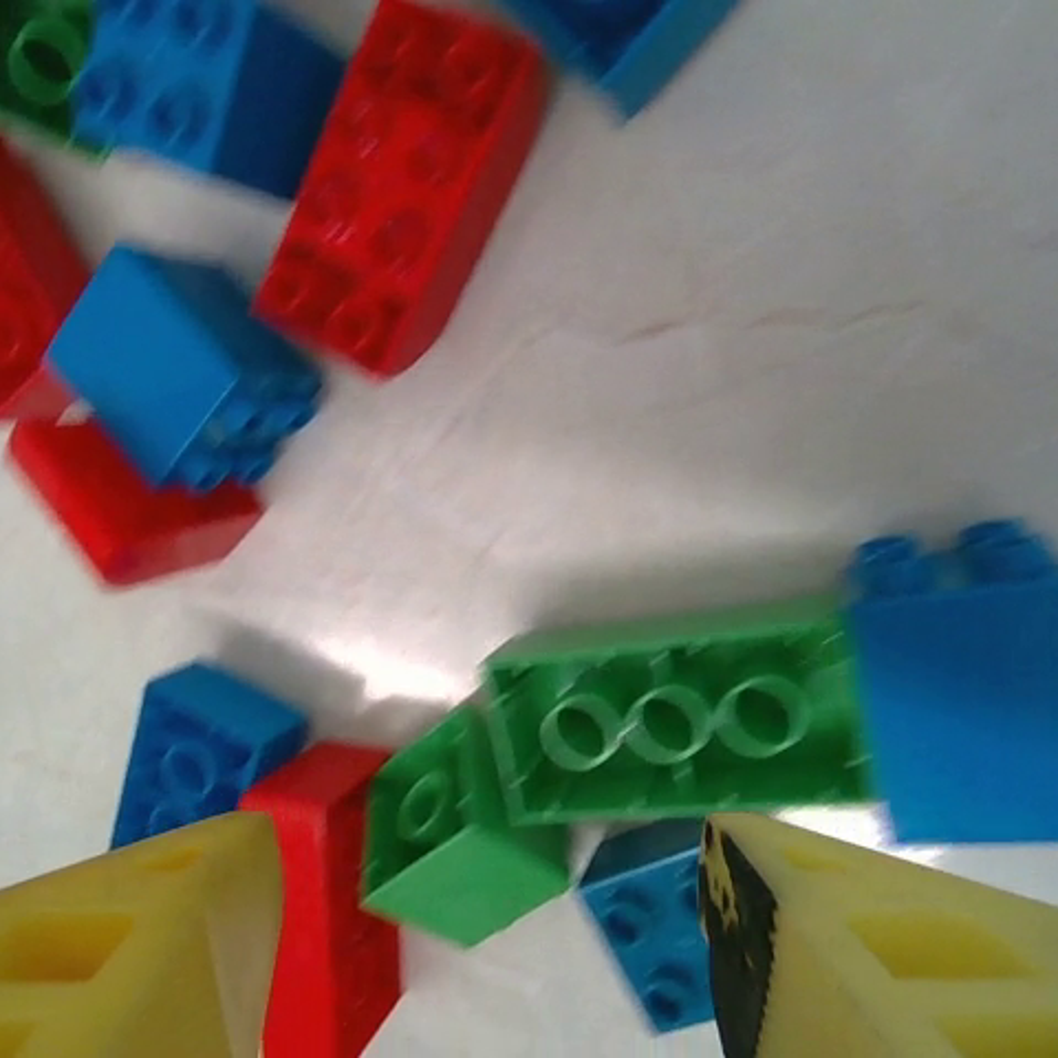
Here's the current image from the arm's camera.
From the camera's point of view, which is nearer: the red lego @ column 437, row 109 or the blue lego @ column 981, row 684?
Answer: The blue lego
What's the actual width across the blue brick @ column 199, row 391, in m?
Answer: Approximately 0.050 meters
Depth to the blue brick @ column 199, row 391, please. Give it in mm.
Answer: Approximately 164 millimeters
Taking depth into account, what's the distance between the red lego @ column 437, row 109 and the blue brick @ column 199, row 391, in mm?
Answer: Approximately 67 millimeters
